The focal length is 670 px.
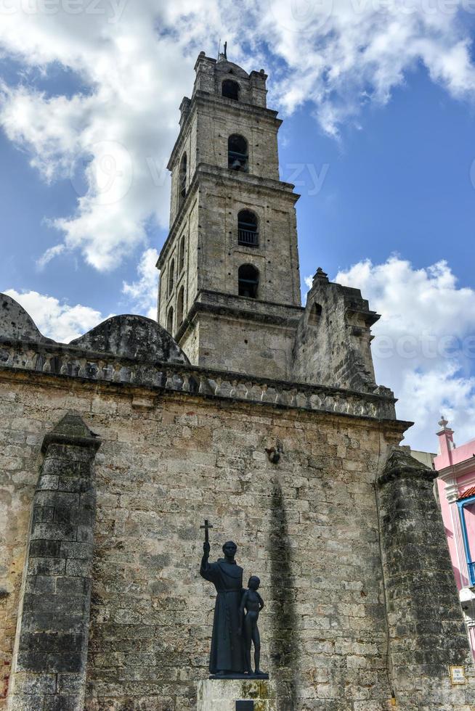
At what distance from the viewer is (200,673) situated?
9719mm

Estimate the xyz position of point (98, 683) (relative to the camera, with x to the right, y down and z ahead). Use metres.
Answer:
(-1.91, 4.52, 9.20)

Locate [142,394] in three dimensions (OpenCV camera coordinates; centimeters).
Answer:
(-157, 64, 1107)

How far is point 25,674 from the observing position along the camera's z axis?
8031 mm

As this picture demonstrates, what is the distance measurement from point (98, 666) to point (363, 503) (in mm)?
5221

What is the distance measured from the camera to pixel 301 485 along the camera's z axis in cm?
1156

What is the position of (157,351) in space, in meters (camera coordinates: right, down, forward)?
(-1.57, -0.08, 13.19)

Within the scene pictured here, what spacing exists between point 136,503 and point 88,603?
6.38 feet

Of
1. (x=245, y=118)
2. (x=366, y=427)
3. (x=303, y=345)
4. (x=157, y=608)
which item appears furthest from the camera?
(x=245, y=118)

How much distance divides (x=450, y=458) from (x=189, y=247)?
11203 millimetres

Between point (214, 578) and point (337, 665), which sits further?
point (337, 665)

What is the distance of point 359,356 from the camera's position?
14211mm

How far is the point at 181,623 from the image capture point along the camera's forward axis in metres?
9.91

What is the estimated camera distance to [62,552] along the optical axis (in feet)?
28.9

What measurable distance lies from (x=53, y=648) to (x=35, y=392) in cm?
393

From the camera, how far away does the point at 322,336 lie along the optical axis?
52.9 ft

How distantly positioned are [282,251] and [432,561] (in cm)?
1132

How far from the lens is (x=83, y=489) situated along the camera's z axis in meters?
9.31

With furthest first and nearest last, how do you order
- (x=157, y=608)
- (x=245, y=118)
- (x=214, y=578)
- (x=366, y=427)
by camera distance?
(x=245, y=118), (x=366, y=427), (x=157, y=608), (x=214, y=578)

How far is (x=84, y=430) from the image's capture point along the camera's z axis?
9977 millimetres

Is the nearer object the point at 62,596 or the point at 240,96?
the point at 62,596

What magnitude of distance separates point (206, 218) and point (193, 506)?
11.1 meters
